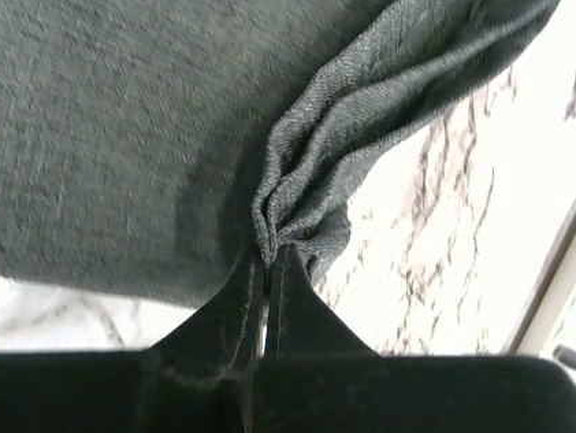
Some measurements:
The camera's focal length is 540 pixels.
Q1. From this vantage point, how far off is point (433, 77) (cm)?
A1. The distance between the lens and point (433, 77) is 16.3 cm.

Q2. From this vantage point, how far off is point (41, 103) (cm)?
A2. The distance between the lens and point (41, 103) is 13.8 cm.

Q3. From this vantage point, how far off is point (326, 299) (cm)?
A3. The distance between the lens and point (326, 299) is 21.9 cm.

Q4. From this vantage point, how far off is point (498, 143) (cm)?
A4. The distance between the lens and point (498, 143) is 23.7 cm.

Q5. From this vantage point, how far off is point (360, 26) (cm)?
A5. The distance between the lens and point (360, 26) is 17.0 cm.

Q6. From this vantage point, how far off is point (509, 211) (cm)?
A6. The distance between the lens and point (509, 211) is 26.0 cm.

